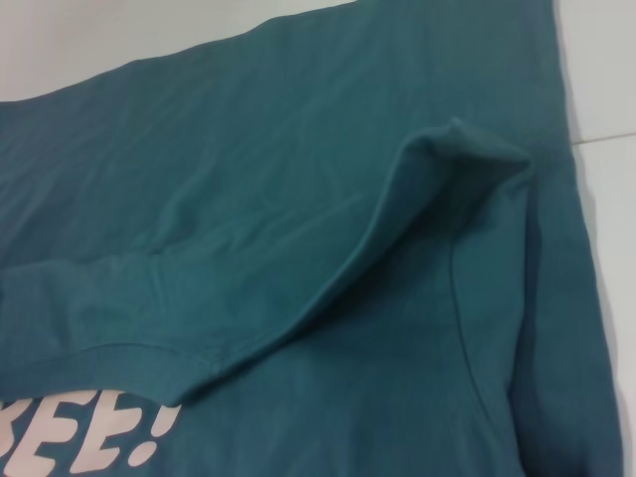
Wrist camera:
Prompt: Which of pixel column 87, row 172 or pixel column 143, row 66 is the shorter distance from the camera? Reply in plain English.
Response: Between pixel column 87, row 172 and pixel column 143, row 66, the one more in the foreground is pixel column 87, row 172.

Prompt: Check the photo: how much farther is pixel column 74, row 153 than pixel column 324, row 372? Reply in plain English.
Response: In this image, pixel column 74, row 153 is behind pixel column 324, row 372 by roughly 234 mm.

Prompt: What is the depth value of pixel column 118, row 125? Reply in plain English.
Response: The distance between the camera and pixel column 118, row 125 comes out to 503 mm.

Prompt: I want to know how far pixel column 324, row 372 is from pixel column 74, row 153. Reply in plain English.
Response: A string stretched from pixel column 324, row 372 to pixel column 74, row 153 would measure 337 mm.

